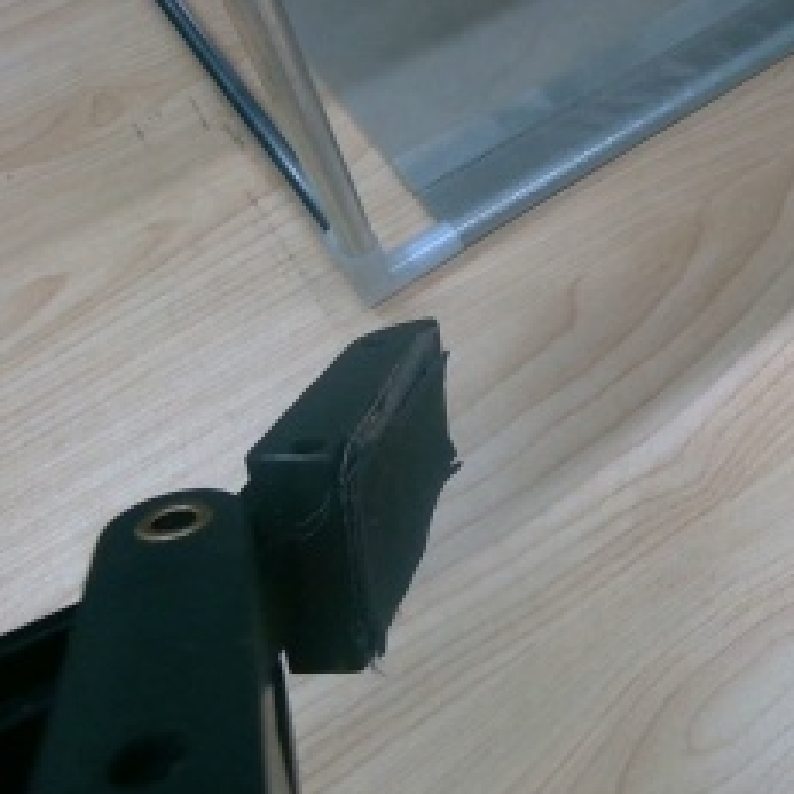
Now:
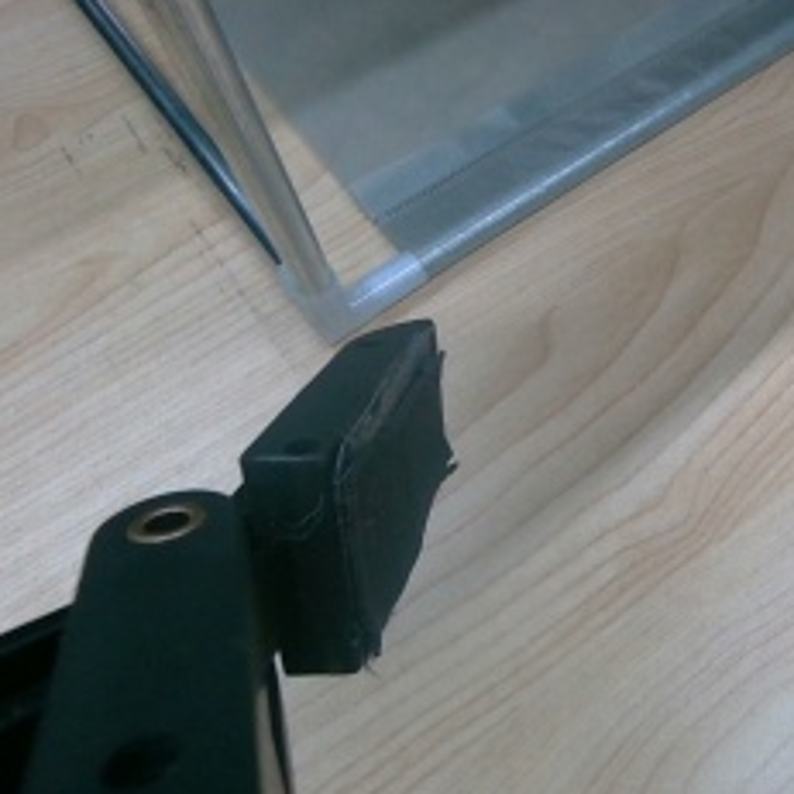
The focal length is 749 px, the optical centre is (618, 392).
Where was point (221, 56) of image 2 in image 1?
[280, 24]
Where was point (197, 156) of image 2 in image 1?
[254, 132]
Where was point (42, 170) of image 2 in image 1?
[116, 143]
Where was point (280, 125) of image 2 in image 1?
[331, 104]
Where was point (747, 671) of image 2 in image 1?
[754, 621]
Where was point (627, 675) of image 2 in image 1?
[639, 619]
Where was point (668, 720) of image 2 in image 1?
[676, 662]
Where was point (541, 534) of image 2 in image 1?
[562, 486]
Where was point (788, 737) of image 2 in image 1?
[792, 684]
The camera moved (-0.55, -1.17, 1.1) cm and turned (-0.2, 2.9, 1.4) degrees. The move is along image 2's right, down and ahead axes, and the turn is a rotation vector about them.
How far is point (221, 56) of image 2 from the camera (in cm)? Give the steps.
Same point in image 1: (280, 24)
Lens distortion: small
With the camera's turn undone = (280, 24) rotated by (0.2, -2.9, -1.4) degrees = (223, 21)
Shift in y = 21 - 56 = -35 px
Pixels from centre = 21 - 392 = -371 px
Depth = (focal length * move down - pixels from centre * move ahead) / shift = (749 * (-1.17) - (-371) * 1.1) / (-35) = (-876.33 - (-408.1)) / (-35) = -468.23 / (-35) = 13.4 cm
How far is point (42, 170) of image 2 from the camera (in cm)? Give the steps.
Same point in image 1: (116, 143)
Lens distortion: small
With the camera's turn undone = (116, 143) rotated by (0.2, -2.9, -1.4) degrees = (52, 144)
Shift in y = 144 - 170 = -26 px
Pixels from centre = 144 - 392 = -248 px
Depth = (focal length * move down - pixels from centre * move ahead) / shift = (749 * (-1.17) - (-248) * 1.1) / (-26) = (-876.33 - (-272.8)) / (-26) = -603.53 / (-26) = 23.2 cm
